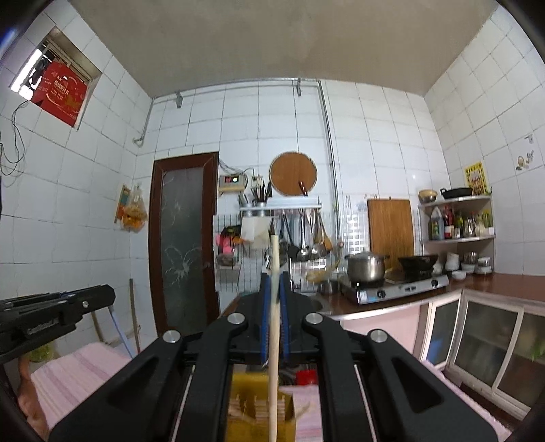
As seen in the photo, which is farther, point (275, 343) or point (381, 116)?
point (381, 116)

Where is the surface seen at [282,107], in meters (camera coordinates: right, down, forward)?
(0.080, -1.053, 1.697)

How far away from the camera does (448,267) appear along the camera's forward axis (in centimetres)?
130.7

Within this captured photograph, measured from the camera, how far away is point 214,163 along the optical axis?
1.658 m

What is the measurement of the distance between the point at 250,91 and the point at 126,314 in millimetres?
2394

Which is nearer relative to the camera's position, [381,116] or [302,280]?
[302,280]

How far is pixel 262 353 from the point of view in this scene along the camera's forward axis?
6.4cm

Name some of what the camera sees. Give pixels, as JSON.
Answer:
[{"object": "pale wooden chopstick", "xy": [274, 340]}]

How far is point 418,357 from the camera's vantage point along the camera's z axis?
35.71 inches

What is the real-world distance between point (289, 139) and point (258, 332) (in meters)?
1.755

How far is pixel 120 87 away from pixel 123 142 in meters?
0.567

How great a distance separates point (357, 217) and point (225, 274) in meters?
1.118

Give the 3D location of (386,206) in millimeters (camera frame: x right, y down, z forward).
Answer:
(937, -142, 1555)

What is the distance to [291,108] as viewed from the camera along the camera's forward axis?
5.554 ft

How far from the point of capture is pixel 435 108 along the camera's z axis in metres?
1.558

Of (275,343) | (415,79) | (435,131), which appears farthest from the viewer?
(435,131)

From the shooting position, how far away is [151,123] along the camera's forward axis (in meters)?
1.733

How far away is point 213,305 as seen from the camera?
154.9cm
